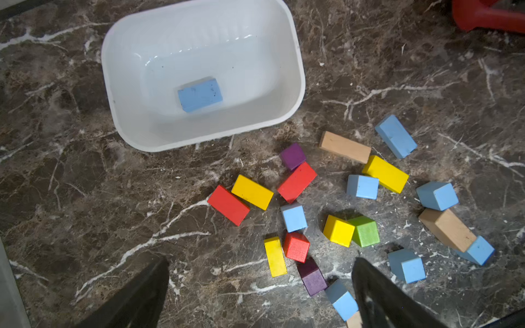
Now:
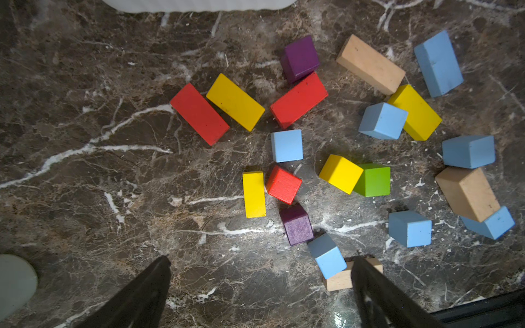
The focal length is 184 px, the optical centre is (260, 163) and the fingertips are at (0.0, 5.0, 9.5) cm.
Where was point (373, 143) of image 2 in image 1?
[361, 200]
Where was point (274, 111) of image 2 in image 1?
[280, 193]
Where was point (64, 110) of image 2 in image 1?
[135, 217]
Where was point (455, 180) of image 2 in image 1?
[431, 220]
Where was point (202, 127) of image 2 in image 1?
[231, 214]
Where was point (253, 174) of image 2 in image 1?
[272, 242]
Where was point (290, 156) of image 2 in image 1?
[296, 227]
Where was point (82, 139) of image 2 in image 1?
[147, 235]
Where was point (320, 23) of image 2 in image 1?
[302, 125]
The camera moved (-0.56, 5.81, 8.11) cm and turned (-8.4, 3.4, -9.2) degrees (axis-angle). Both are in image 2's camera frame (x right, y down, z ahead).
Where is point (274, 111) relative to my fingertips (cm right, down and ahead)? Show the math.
In image 1: (280, 193)
Lens distortion: small, but non-square pixels can throw off triangulation
Depth ~ 20.2 cm
Right of the camera ~ 1.5 cm
Down from the camera ~ -5.3 cm
From the fingertips = (right, down, depth) - fingertips = (1.5, -5.3, 20.2) - (0.0, 5.0, 9.5) = (1.5, -10.3, 10.7) cm
If I closed now, would that point be between the fingertips? no
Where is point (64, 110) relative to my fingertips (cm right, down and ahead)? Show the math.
In image 1: (135, 217)
Lens distortion: small, but non-square pixels can throw off triangulation
Depth ~ 20.1 cm
Right of the camera ~ -21.6 cm
Down from the camera ~ -5.4 cm
From the fingertips = (right, down, depth) - fingertips = (-21.6, -5.4, 20.1) - (0.0, 5.0, 9.5) = (-21.6, -10.4, 10.6) cm
If I closed now, would that point be between the fingertips? no
